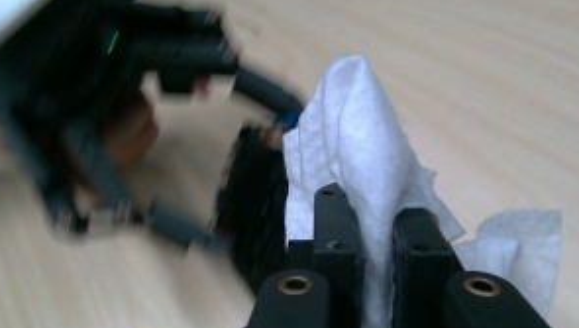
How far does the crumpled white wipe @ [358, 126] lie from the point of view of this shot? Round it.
About 9 cm
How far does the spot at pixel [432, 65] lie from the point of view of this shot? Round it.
About 29 cm
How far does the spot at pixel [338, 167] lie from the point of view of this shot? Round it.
About 9 cm
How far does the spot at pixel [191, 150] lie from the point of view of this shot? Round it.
About 29 cm
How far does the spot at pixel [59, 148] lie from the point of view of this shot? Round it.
About 19 cm
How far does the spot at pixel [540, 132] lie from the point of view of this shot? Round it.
About 23 cm
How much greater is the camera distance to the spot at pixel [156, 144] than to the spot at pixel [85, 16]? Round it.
About 11 cm
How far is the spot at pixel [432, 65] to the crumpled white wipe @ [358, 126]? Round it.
About 23 cm
